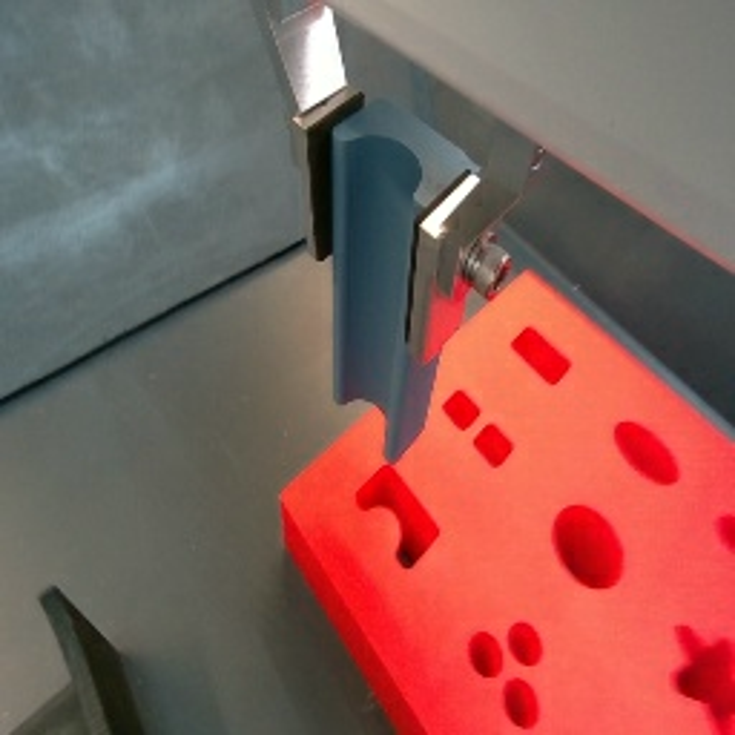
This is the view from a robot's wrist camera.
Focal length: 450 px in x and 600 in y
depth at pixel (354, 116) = 13.3 centimeters.
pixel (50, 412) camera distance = 31.2 centimeters.
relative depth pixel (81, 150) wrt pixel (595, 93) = 27.4 centimeters.
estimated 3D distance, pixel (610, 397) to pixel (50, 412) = 38.0 centimeters.
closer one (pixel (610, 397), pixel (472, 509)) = Pixel (472, 509).
